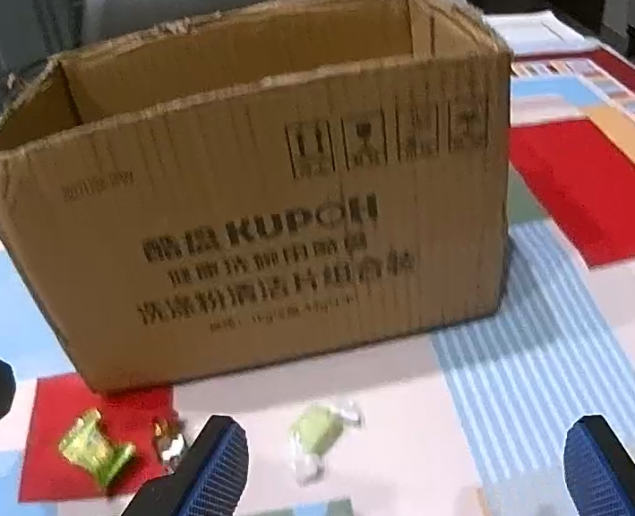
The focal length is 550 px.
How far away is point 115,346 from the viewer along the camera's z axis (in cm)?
26.6

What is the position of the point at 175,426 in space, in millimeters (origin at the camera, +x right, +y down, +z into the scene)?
(-71, 81, 257)

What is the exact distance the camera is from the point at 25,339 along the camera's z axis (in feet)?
1.121

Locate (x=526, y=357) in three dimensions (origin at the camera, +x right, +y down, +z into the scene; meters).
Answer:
(0.108, 0.053, 0.271)

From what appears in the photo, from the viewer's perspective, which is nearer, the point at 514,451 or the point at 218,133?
the point at 218,133

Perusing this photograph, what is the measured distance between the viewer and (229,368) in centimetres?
28.7

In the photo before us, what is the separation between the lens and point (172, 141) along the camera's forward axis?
20.2cm

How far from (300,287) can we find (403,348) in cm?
7.2

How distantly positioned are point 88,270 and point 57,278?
0.055 feet

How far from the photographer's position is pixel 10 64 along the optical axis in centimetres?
145.4

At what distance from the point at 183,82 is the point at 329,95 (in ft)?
0.543

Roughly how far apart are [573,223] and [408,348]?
15.1 cm

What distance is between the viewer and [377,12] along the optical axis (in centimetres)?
31.6

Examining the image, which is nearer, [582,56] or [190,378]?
[190,378]

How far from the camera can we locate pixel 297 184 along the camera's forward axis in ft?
0.727

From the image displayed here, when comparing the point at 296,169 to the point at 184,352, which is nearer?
the point at 296,169

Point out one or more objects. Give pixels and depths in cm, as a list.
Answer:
- pale green candy [322, 433]: 24.9 cm
- open cardboard box [254, 211]: 22.7 cm
- foil-wrapped candy [169, 437]: 25.1 cm
- green packet [94, 447]: 25.6 cm

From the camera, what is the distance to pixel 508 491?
21.9cm
